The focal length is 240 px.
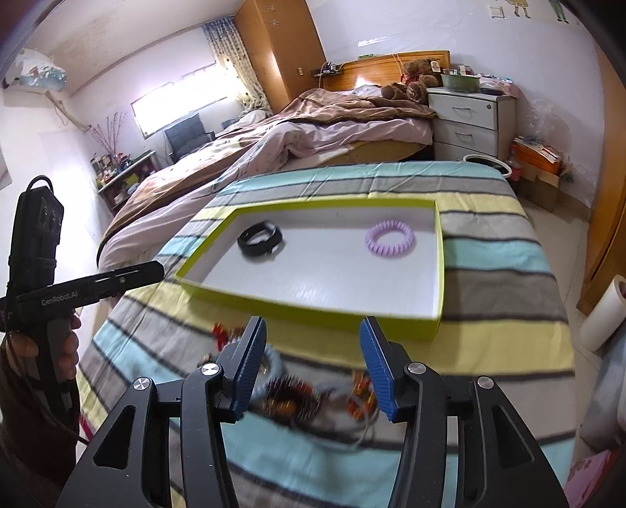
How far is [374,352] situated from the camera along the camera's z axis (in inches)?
3.51

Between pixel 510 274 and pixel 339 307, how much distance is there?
0.170m

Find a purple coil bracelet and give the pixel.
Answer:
(389, 239)

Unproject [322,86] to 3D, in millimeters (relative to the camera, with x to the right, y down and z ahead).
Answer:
(123, -1839, 2032)

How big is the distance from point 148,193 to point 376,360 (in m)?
1.281

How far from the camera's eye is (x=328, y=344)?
184mm

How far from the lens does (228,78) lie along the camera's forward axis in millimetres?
2187

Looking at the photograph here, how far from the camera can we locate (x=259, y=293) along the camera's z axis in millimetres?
246

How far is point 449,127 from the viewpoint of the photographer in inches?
37.08

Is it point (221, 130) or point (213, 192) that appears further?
point (221, 130)

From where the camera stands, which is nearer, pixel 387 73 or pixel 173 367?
pixel 173 367

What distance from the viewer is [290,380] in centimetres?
14.7

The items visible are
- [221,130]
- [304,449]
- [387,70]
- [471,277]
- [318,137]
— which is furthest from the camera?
[221,130]

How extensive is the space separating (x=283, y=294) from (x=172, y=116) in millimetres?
3063

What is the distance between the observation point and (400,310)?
0.610 feet

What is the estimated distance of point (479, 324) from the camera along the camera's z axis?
0.497 ft

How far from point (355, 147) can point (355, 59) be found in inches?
62.53

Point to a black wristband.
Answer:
(259, 239)

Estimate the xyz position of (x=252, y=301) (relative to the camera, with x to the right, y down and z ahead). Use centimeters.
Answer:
(-5.1, 3.4, 20.4)
